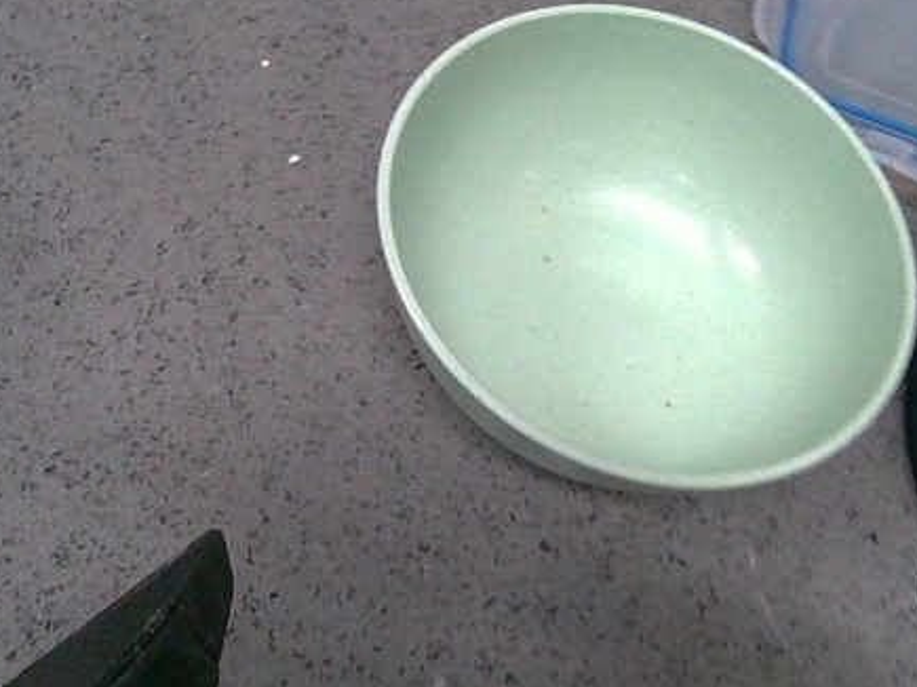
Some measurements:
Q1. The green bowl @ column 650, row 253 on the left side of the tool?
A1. Nope

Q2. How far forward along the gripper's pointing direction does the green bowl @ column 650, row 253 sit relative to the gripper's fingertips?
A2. Roughly 6.6 inches.

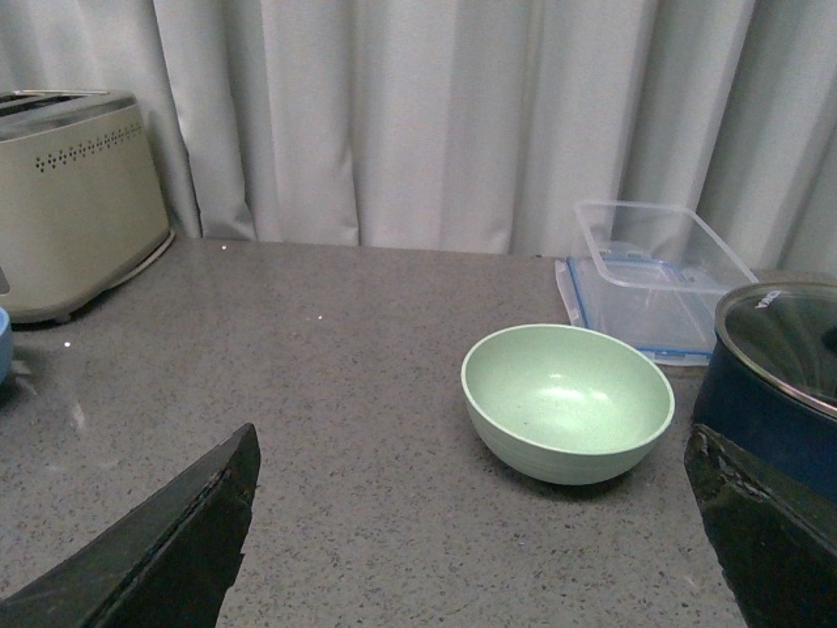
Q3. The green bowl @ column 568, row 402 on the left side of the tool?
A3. Nope

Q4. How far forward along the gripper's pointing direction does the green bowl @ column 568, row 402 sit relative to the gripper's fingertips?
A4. Roughly 9.3 inches.

